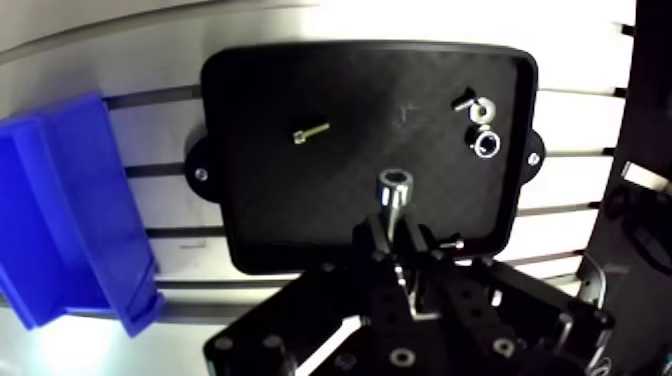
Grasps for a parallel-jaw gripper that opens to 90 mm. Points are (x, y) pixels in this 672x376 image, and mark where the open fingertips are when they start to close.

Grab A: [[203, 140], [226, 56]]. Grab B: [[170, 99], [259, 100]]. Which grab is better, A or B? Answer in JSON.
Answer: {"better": "B", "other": "too_narrow"}

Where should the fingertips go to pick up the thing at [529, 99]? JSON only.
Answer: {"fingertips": [[403, 1], [407, 85]]}

